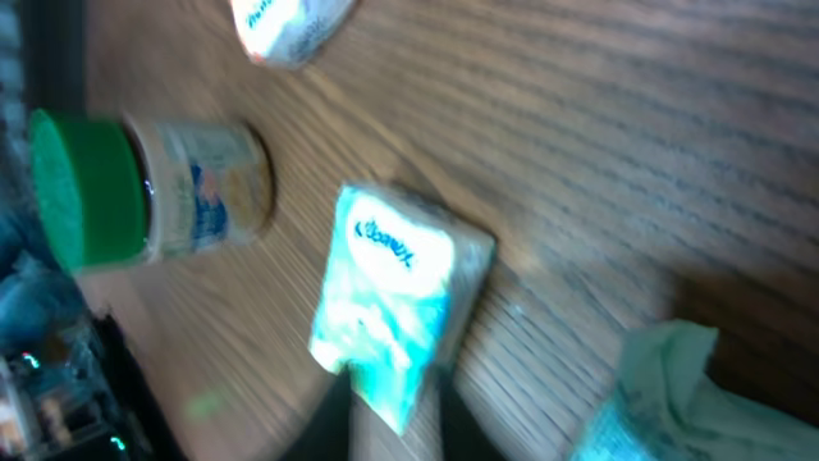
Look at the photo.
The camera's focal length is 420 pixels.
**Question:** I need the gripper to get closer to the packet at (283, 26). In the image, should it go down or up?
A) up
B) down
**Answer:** A

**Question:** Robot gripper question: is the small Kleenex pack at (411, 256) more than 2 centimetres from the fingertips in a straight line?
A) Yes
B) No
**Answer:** A

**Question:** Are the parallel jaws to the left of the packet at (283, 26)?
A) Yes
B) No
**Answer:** B

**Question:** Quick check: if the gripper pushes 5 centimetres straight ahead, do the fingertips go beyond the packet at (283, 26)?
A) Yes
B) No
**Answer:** B

